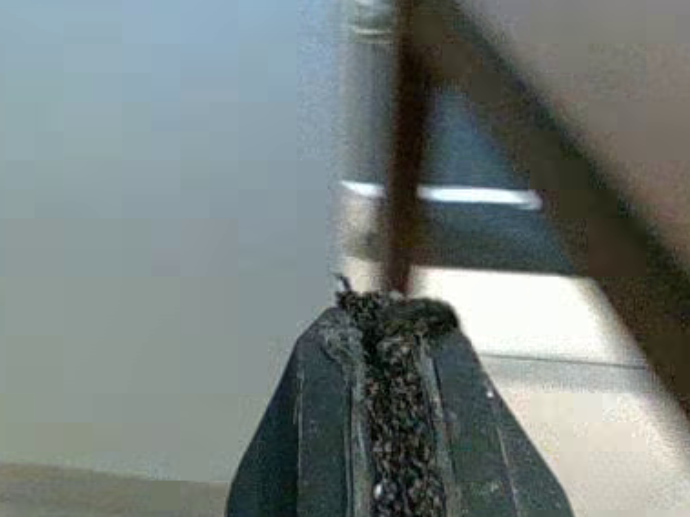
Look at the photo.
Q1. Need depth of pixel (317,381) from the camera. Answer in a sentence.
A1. It's about 8.3 cm away.

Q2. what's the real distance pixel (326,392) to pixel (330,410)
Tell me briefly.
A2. Looks like 0.3 cm.

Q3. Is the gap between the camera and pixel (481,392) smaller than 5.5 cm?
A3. no

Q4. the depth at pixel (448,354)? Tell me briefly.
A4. Approximately 8.6 cm.

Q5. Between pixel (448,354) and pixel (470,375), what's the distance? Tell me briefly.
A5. ~0.4 cm

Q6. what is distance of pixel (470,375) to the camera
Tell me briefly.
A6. About 8.4 cm from the camera.

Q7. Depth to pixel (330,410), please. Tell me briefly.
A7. 7.9 cm or so.

